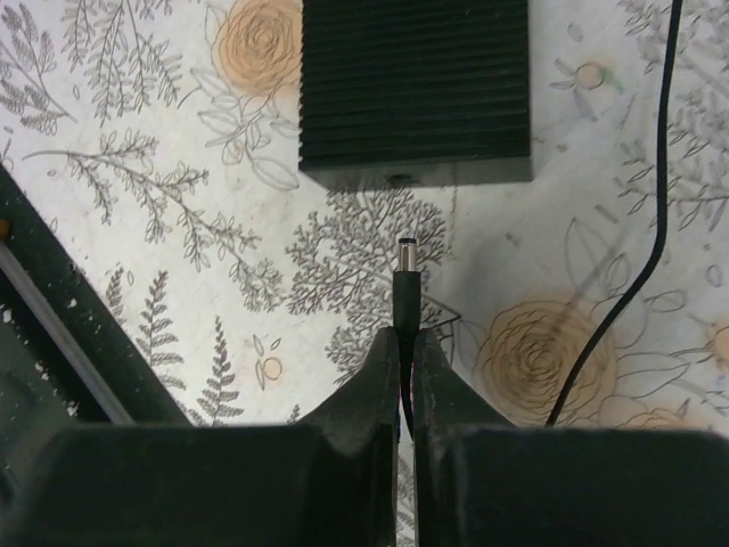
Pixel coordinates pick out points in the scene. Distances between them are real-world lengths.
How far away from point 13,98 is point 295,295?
15.3cm

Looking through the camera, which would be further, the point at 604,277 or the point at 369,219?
the point at 369,219

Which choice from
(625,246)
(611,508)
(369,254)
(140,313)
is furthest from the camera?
(140,313)

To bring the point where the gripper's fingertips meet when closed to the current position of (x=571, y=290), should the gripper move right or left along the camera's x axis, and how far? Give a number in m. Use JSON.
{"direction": "right", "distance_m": 0.049}

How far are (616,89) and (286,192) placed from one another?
111 mm

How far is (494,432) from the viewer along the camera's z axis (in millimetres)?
33

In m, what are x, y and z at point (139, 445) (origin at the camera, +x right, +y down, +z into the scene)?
(-0.015, 0.012, 0.035)

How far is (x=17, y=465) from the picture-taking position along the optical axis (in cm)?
20.8

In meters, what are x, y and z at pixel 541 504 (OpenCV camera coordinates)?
(0.011, 0.015, 0.030)

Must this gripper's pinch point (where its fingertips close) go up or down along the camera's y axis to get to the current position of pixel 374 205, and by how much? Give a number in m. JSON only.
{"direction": "up", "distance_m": 0.042}

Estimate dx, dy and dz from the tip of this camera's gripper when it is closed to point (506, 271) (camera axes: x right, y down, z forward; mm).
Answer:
(31, -21, 1)

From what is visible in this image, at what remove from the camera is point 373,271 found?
0.16 m

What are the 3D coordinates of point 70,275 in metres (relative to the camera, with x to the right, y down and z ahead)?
(-0.121, 0.001, 0.215)

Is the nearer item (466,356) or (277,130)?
(466,356)

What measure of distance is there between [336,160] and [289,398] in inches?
3.25

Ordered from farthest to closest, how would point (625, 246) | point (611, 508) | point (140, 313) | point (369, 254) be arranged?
point (140, 313), point (369, 254), point (625, 246), point (611, 508)

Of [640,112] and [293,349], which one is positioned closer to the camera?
[640,112]

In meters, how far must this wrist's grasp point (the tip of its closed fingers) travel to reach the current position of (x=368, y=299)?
0.02

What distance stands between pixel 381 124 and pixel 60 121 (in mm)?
147

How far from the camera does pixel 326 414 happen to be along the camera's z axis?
0.09 metres

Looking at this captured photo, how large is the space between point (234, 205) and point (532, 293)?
10.8cm

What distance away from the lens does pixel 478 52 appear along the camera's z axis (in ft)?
0.42

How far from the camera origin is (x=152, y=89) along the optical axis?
196 millimetres

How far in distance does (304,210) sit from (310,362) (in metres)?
0.05

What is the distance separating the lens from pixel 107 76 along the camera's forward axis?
0.20 m

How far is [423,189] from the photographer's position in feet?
0.52

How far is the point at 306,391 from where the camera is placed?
0.17m
